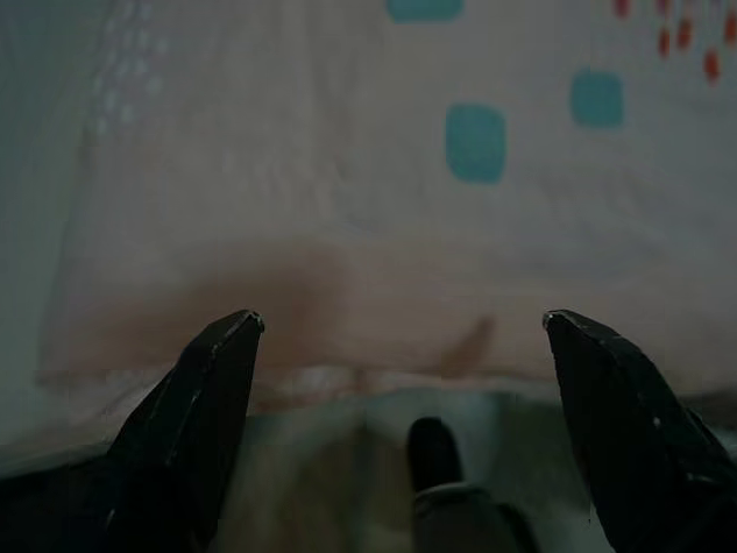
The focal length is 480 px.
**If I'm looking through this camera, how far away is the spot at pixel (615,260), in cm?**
Seen from the camera, the spot at pixel (615,260) lies at a depth of 14 cm.

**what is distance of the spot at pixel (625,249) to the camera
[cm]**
In camera coordinates, the spot at pixel (625,249) has a depth of 14 cm.

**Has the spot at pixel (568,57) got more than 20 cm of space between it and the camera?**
No

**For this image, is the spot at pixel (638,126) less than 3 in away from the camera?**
No

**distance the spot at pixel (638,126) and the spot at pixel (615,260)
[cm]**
The distance from the spot at pixel (638,126) to the spot at pixel (615,260) is 4 cm.

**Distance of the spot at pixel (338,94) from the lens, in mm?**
The spot at pixel (338,94) sits 151 mm from the camera.

